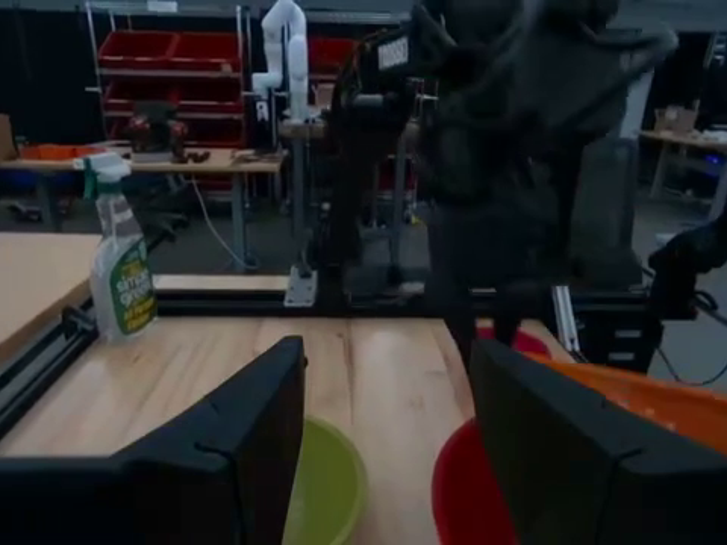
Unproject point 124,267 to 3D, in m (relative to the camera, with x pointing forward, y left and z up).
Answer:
(0.710, 0.350, 0.008)

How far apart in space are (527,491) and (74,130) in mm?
4540

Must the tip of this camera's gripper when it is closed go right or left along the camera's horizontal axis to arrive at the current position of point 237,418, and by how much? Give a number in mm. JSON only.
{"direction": "left", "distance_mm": 26}

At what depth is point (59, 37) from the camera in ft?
12.075

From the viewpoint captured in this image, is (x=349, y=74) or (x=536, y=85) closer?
(x=536, y=85)

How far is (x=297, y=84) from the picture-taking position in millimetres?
2496

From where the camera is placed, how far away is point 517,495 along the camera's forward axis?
0.280 ft

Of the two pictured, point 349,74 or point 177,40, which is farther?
point 177,40

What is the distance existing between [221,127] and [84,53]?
4.023 ft

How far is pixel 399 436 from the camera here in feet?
1.842

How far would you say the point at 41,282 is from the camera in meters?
0.837

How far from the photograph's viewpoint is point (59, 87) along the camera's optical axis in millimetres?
3739

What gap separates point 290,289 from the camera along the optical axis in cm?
87.8

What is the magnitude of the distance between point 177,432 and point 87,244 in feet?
3.649

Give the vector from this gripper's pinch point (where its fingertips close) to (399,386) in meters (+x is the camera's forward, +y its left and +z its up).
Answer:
(0.543, -0.039, -0.132)

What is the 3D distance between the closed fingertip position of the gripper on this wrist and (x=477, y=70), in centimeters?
24.5

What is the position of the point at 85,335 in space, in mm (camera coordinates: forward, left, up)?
(722, 416, -94)

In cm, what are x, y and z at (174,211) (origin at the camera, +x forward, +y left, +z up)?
(376.0, 145.8, 47.4)

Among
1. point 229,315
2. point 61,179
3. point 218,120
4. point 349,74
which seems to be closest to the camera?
point 349,74

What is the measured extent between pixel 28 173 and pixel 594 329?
3.308 metres

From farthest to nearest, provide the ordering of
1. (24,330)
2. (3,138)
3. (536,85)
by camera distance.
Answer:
(3,138) → (24,330) → (536,85)

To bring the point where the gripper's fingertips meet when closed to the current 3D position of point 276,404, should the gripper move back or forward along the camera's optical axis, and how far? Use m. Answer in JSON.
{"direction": "back", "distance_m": 0.034}

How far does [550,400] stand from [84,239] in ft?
3.834

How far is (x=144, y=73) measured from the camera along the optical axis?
3.648 meters

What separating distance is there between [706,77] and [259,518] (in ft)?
20.299

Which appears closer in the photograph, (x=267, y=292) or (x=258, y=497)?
(x=258, y=497)

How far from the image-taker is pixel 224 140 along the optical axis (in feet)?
12.289
